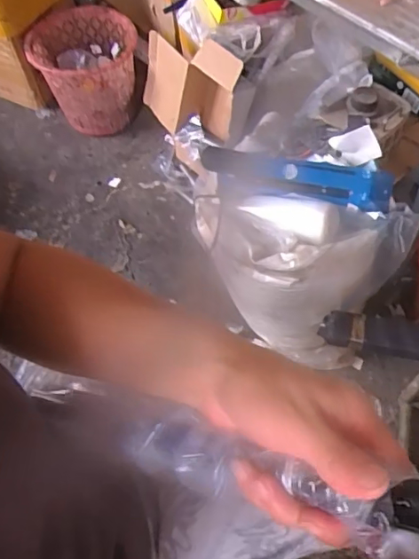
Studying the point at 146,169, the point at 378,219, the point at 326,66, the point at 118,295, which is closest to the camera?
the point at 118,295

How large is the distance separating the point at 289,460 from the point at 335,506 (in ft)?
0.110

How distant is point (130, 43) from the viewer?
4.531 feet

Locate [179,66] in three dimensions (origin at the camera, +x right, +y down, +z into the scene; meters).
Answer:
(-0.071, -0.512, 1.249)

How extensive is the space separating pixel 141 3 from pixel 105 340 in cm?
148.4

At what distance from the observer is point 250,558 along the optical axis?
1.826 feet

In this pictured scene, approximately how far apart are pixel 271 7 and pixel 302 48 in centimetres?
12.2

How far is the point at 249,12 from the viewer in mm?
1215

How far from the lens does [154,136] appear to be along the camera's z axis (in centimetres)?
147.8

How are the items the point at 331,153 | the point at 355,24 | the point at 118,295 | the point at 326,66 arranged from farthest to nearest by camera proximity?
1. the point at 326,66
2. the point at 331,153
3. the point at 355,24
4. the point at 118,295

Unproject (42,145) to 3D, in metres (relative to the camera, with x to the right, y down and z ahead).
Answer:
(-0.465, -0.375, 1.490)

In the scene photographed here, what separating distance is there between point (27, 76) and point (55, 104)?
98 millimetres

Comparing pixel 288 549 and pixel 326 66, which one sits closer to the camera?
pixel 288 549

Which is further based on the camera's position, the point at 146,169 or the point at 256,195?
the point at 146,169

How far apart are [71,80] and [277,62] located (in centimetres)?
52.8

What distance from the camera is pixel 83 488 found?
349 millimetres

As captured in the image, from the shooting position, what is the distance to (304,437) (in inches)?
10.24

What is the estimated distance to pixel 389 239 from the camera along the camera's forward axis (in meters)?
0.857

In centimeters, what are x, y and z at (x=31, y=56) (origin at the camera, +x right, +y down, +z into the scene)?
(-44.0, -55.6, 131.5)

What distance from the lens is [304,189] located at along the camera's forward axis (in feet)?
2.808

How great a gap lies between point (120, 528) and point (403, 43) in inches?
19.38

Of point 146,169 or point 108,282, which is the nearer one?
point 108,282

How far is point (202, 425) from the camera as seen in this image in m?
0.321
